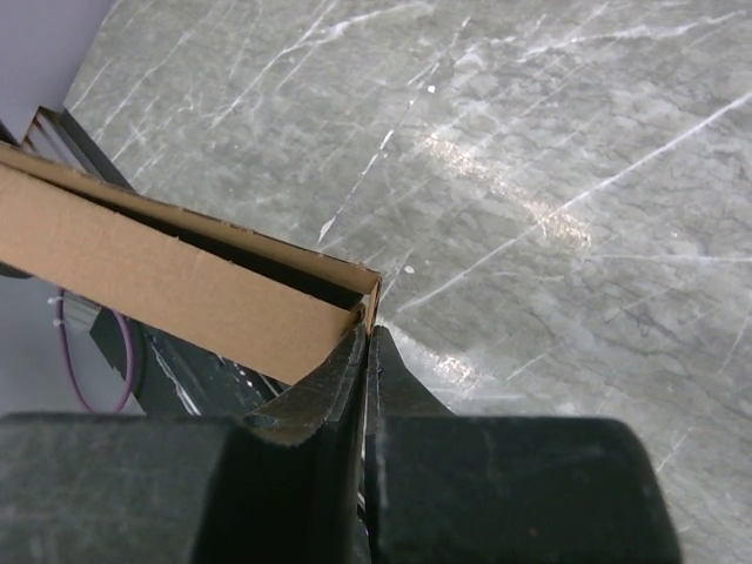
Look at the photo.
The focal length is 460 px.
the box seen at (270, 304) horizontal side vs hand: Left.
